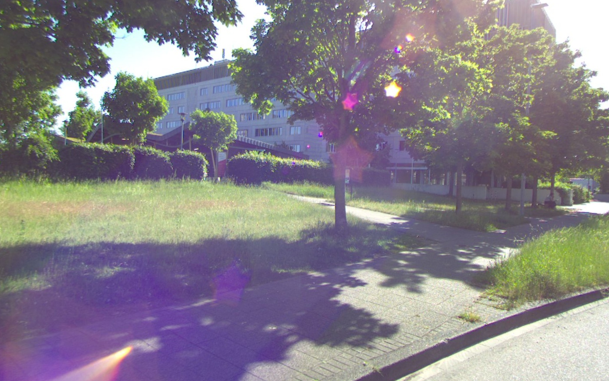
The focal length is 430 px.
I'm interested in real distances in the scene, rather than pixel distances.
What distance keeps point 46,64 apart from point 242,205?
39.6 feet

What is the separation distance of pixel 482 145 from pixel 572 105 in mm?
10877

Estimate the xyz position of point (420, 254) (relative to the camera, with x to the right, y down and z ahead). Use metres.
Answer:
(2.23, 1.20, 8.66)

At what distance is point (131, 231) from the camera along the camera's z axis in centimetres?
908

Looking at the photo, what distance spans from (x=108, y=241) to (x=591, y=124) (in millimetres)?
28663

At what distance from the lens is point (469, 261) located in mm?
8287

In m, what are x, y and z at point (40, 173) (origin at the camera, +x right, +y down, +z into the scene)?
(-12.15, -0.74, 18.78)

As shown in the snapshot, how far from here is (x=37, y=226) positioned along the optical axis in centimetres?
924

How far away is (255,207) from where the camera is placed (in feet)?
52.5

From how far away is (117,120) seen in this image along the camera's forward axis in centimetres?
2471

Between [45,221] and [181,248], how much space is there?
4.72 m

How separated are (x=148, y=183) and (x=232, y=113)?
35.3 feet

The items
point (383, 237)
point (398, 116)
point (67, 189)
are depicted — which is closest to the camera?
point (383, 237)

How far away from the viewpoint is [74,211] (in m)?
10.7

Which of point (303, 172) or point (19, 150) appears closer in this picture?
point (19, 150)

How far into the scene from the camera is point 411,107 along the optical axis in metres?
10.1

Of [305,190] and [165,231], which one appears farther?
[305,190]

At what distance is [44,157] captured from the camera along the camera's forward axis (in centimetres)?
1878

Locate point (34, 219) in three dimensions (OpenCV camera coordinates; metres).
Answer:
(-6.52, 0.67, 9.81)

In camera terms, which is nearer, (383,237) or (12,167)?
(383,237)

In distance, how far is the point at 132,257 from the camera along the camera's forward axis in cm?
642

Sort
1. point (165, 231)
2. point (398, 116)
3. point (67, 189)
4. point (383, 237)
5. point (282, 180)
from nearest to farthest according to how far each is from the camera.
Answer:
point (165, 231) → point (383, 237) → point (398, 116) → point (67, 189) → point (282, 180)

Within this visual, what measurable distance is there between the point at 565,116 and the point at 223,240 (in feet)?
71.8
